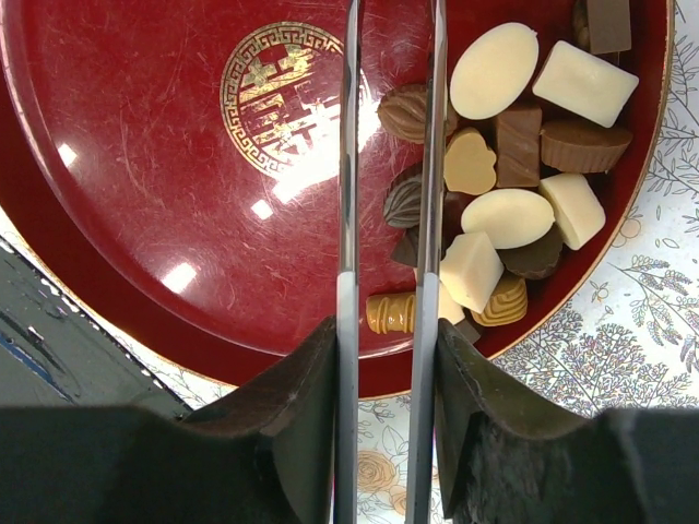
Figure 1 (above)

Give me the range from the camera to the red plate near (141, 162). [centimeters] approximately 24.4 centimetres
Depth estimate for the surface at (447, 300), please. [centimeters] approximately 21.9 centimetres
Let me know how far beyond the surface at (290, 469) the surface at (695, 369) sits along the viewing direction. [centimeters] approximately 18.0 centimetres
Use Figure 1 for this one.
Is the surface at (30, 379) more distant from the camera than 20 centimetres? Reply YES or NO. YES
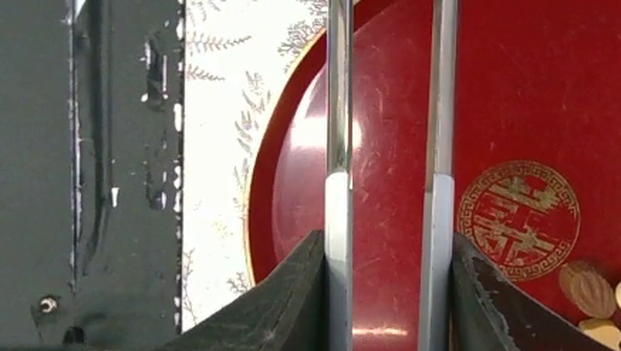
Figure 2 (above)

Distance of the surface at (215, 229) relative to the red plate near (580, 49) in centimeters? approximately 23.0 centimetres
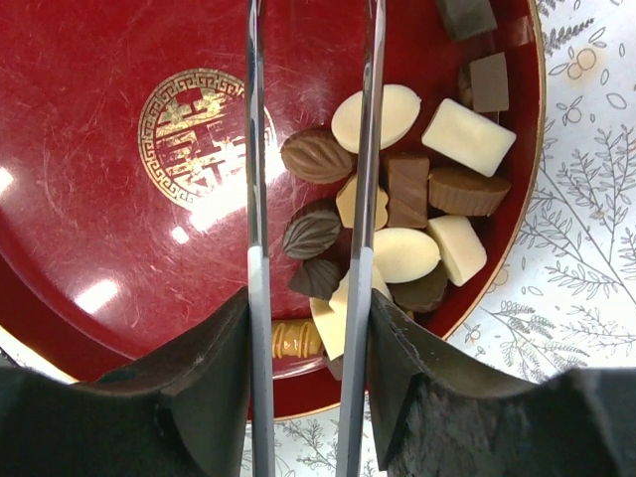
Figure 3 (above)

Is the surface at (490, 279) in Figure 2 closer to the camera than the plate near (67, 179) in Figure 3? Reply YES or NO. YES
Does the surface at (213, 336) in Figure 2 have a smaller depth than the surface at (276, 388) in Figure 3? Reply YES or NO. YES
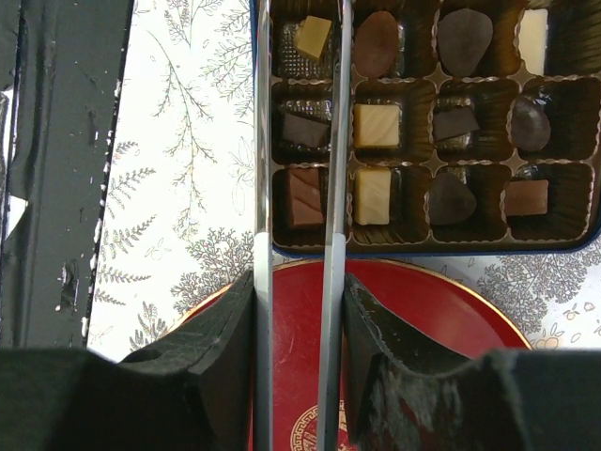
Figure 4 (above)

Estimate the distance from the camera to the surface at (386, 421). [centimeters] approximately 7.0 centimetres
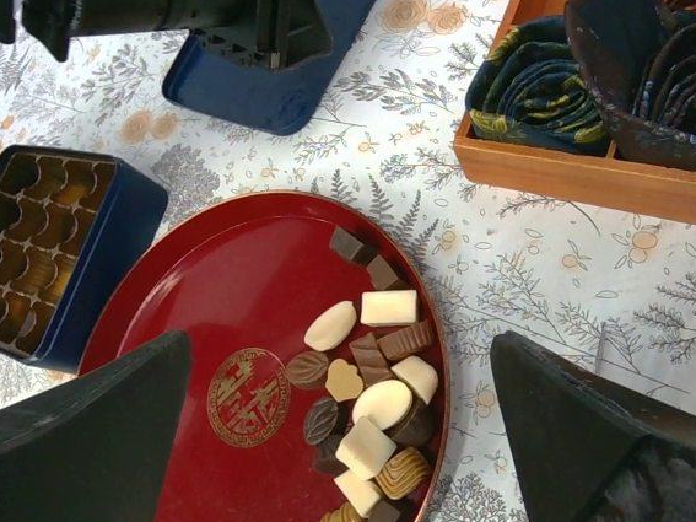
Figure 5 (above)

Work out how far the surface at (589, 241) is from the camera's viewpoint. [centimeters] approximately 32.4 centimetres
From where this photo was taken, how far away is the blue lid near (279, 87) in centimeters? approximately 47.5 centimetres
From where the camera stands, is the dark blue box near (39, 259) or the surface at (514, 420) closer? the surface at (514, 420)
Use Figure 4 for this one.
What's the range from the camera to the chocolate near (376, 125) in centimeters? approximately 23.9 centimetres
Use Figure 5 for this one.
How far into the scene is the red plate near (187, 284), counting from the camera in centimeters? approximately 43.7 centimetres
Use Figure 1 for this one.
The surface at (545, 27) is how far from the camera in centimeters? approximately 18.4 centimetres
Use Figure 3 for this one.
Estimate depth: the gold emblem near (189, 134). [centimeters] approximately 21.2 centimetres
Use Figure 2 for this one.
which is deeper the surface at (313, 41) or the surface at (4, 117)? the surface at (4, 117)
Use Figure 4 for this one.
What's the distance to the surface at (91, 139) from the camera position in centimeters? approximately 25.6 centimetres
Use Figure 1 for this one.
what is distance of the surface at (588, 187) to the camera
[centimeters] approximately 19.2 centimetres
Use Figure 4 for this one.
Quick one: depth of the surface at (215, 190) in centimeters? approximately 26.4 centimetres
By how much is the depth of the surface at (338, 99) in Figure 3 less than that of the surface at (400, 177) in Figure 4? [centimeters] 4.1 centimetres
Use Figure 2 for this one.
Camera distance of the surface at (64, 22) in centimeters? approximately 35.7 centimetres
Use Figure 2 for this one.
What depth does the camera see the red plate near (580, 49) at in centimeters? approximately 32.0 centimetres
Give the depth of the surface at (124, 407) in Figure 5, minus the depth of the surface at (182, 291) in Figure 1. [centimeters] -16.9 centimetres
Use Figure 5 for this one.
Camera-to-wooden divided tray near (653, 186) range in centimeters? approximately 28.4 centimetres
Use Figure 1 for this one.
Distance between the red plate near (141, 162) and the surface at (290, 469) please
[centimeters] approximately 21.9 centimetres
